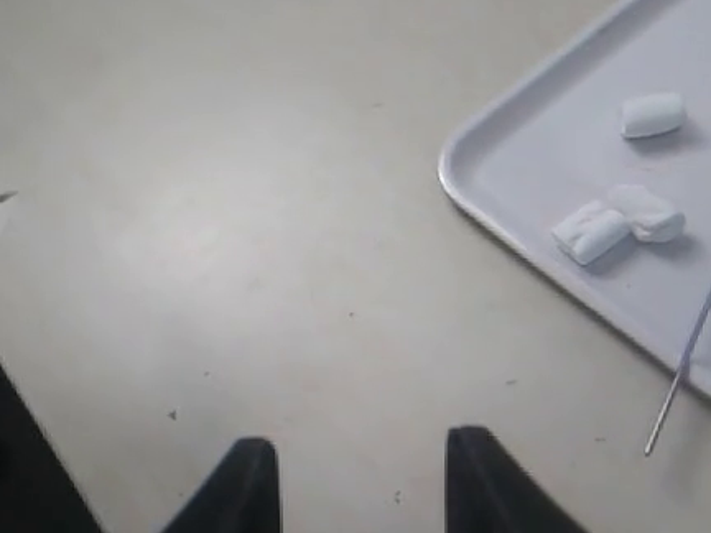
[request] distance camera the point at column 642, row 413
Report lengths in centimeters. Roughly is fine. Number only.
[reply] 31
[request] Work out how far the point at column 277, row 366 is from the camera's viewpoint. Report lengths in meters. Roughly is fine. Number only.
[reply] 0.36
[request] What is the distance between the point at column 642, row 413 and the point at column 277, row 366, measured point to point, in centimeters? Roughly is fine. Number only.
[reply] 15
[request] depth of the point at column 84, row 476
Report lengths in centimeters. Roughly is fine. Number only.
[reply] 36
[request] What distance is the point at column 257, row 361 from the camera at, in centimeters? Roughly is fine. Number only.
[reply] 37
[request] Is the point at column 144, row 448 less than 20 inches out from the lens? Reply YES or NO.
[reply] YES
